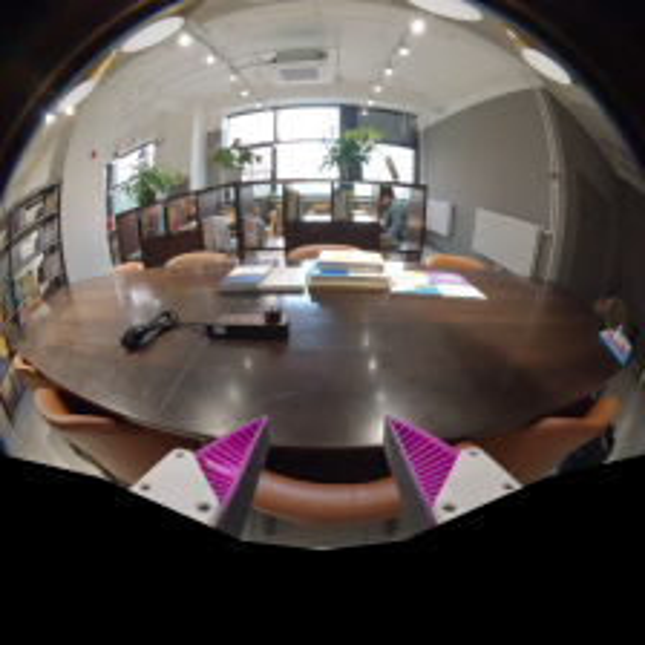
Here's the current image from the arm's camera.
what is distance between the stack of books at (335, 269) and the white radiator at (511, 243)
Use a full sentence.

Measured in 3D, the distance from the stack of books at (335, 269) to the white radiator at (511, 243) is 306.9cm.

